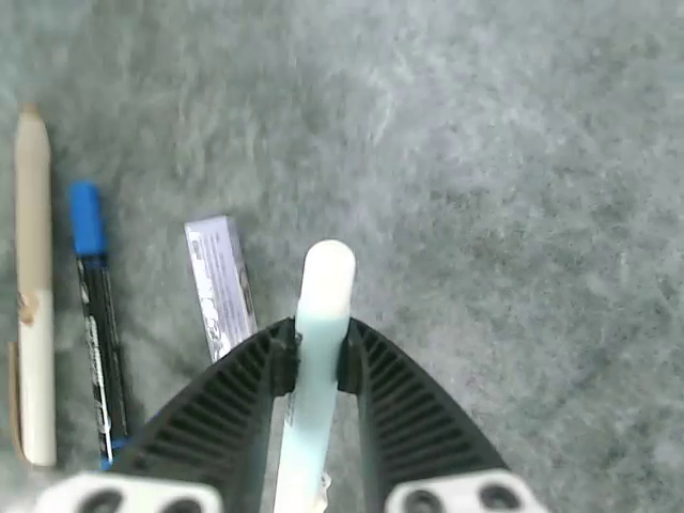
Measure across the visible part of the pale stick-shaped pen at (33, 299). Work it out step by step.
Physical size ≈ 13.6 cm
Edges: (29, 106), (37, 465)
Size in the image = √((37 - 29)² + (465 - 106)²) = 359 px
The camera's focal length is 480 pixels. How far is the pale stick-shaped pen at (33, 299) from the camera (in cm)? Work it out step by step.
Depth = focal length × physical size / size in the image = 480 × 13.6 / 359 = 18.2 cm
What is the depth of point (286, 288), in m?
0.19
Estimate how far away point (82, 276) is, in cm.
17.7
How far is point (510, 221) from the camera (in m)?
0.18
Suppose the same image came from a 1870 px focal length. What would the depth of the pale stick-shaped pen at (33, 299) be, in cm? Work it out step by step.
Depth = focal length × physical size / size in the image = 1870 × 13.6 / 359 = 70.8 cm
